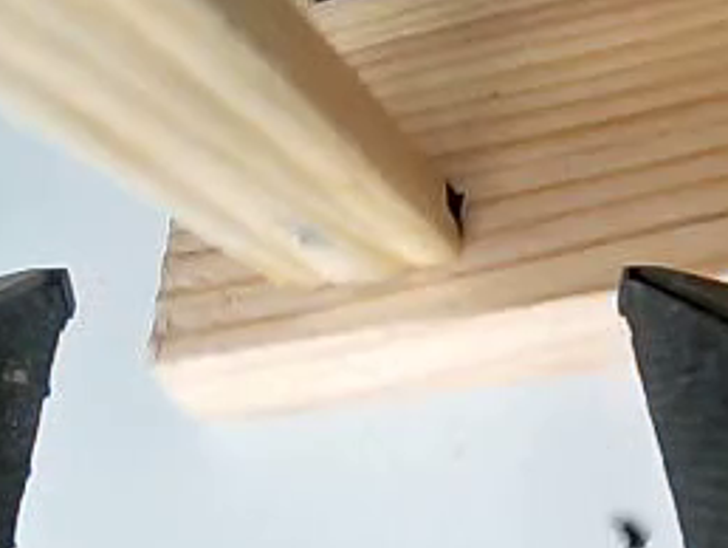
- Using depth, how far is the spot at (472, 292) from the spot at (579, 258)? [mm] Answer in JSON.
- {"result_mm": 20}
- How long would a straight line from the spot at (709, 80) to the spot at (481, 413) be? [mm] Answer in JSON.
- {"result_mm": 77}
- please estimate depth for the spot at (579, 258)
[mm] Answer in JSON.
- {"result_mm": 154}
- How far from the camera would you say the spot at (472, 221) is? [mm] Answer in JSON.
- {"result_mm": 167}
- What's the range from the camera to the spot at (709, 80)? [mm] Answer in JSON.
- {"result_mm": 165}
